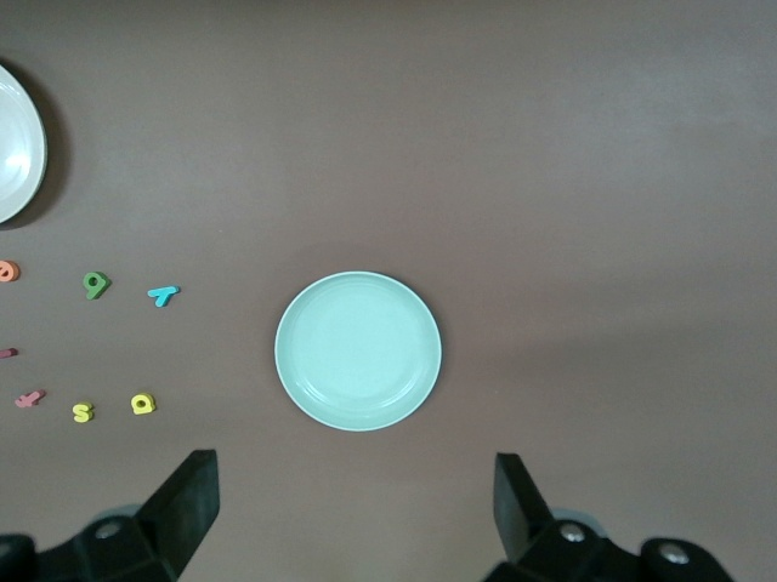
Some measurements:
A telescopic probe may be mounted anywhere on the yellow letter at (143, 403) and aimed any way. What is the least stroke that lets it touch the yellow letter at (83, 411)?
~51 mm
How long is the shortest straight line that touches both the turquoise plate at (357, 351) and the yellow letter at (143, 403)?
~171 mm
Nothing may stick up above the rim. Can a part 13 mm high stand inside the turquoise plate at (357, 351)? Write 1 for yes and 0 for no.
1
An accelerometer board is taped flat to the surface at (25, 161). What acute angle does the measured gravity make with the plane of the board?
~79 degrees
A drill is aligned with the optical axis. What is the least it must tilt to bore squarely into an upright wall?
~81 degrees
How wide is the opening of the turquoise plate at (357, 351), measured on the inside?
~187 mm
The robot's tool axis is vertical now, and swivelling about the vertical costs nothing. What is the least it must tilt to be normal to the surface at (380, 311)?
~3 degrees
